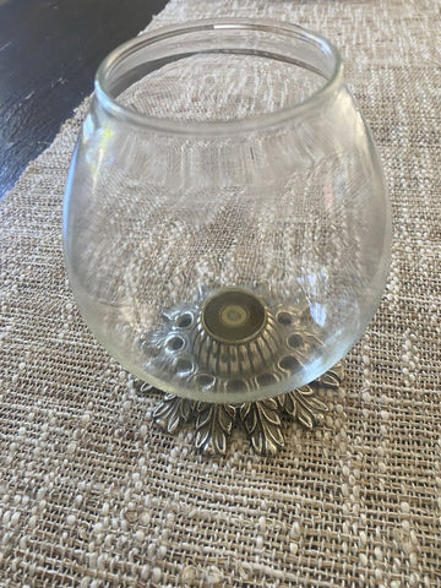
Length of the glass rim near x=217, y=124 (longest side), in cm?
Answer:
7.2 cm.
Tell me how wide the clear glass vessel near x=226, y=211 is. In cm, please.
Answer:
11.0 cm.
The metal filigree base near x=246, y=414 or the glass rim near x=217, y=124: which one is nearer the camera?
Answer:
The glass rim.
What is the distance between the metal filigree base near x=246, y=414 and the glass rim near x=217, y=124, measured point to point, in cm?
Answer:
10.3 cm.
